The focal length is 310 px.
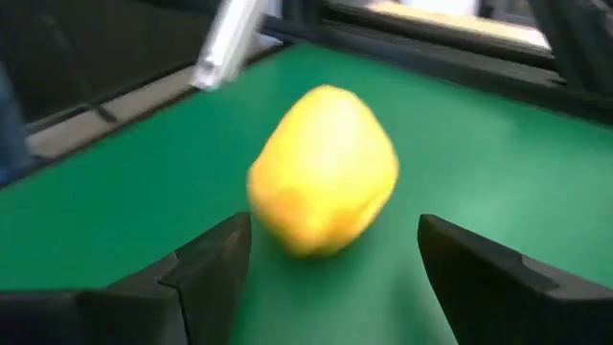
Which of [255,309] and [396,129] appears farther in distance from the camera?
[396,129]

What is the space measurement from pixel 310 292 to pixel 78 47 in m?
2.03

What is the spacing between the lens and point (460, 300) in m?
0.08

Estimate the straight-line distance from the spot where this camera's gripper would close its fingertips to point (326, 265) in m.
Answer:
0.02

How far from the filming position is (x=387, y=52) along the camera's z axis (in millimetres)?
255

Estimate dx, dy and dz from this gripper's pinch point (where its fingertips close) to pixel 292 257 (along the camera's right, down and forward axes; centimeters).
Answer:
(-1.7, 1.4, 1.0)

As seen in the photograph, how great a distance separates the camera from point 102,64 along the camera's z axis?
5.665ft

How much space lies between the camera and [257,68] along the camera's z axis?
0.24 m

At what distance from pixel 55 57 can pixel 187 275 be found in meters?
2.02

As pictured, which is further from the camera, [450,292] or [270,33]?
[270,33]

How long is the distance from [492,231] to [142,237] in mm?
146

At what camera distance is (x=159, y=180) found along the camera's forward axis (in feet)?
0.48

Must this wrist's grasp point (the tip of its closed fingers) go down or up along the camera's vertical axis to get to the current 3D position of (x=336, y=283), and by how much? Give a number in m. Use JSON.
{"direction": "down", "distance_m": 0.021}

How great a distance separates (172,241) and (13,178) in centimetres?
9.1

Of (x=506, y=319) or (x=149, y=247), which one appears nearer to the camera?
(x=506, y=319)

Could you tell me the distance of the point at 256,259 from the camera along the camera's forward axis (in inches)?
4.66

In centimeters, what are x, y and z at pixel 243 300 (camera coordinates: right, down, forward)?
(-2.2, 4.4, 10.7)

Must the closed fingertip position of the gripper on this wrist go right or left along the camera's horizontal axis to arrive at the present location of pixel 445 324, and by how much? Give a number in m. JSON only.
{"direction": "right", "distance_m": 0.035}

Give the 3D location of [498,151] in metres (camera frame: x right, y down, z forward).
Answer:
(0.107, -0.012, 0.174)

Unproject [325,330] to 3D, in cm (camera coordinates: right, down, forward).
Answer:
(0.6, 5.1, 10.1)

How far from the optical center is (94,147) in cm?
16.5

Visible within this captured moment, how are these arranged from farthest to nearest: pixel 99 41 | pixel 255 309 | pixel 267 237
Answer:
1. pixel 99 41
2. pixel 267 237
3. pixel 255 309

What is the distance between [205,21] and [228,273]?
334mm

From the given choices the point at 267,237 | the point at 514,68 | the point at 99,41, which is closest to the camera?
the point at 267,237

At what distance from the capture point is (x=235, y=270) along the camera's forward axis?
8.9 cm

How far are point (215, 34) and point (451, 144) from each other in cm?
18.1

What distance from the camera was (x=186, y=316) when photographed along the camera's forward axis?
2.43 inches
